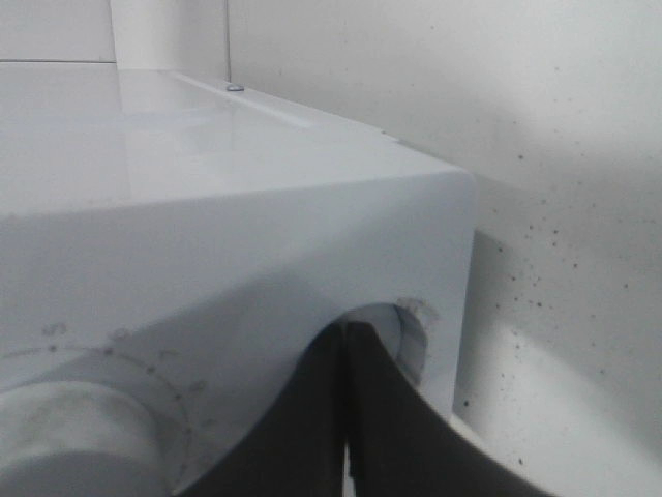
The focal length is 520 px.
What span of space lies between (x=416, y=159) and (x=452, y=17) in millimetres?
54

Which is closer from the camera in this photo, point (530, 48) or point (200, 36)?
point (530, 48)

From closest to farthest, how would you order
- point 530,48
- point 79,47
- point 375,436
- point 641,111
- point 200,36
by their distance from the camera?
1. point 375,436
2. point 641,111
3. point 530,48
4. point 200,36
5. point 79,47

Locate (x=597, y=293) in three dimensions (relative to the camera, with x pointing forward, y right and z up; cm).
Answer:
(11.4, 5.8, -1.4)

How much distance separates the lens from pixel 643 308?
104 millimetres

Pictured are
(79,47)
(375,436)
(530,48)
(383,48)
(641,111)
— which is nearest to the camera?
(375,436)

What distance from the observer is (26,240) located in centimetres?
7.7

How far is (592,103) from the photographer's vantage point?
0.111 meters

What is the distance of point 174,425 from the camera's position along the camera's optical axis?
0.094m

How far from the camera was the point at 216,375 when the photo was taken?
0.316 ft

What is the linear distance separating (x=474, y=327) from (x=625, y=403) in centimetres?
4.6

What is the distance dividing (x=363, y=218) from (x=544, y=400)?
6.9 centimetres

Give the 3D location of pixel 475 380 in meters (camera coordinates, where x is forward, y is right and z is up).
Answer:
(0.152, 0.042, -0.044)

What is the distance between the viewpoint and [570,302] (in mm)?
120

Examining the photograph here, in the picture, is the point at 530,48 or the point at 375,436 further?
the point at 530,48

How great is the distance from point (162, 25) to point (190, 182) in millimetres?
389

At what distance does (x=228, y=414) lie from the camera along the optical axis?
10.0cm

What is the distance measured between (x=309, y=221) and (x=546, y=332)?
0.069m

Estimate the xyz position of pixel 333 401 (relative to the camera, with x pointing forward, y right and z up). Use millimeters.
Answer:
(87, 0, -29)

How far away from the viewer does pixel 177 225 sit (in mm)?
87

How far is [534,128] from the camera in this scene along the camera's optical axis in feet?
0.411

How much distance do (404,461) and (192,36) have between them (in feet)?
1.153
